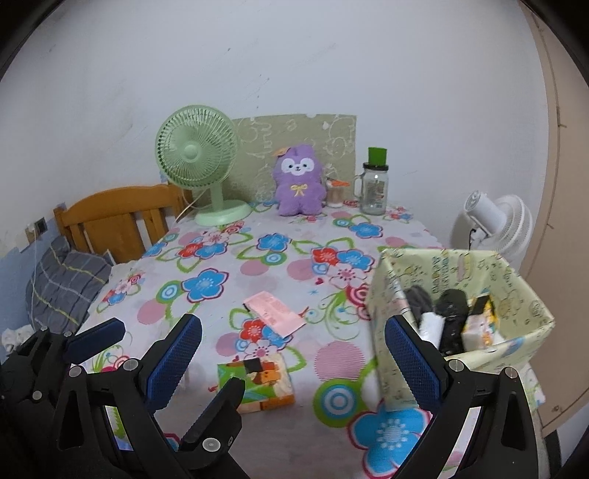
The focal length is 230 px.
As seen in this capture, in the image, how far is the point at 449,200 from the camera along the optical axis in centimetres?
69.1

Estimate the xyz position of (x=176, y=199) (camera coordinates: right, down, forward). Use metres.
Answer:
(-0.397, -0.183, 0.692)

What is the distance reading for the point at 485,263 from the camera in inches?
9.08

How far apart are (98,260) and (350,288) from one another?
1.025m

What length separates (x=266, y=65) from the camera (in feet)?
1.669

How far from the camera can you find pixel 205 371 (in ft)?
0.728

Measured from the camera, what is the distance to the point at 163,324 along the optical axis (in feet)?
0.924

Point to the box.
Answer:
(515,295)

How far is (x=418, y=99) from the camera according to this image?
52.7 centimetres

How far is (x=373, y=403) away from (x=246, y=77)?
80.1 centimetres

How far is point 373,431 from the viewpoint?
153mm

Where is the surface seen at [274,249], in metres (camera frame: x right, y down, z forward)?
(-0.036, -0.007, 0.456)

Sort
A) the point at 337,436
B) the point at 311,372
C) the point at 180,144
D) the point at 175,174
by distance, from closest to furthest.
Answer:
the point at 337,436
the point at 311,372
the point at 180,144
the point at 175,174

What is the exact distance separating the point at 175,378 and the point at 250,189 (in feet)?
2.300

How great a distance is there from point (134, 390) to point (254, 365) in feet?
0.551

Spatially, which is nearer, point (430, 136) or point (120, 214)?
point (430, 136)

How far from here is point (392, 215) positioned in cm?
59.3

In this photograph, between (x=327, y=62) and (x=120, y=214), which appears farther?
(x=120, y=214)
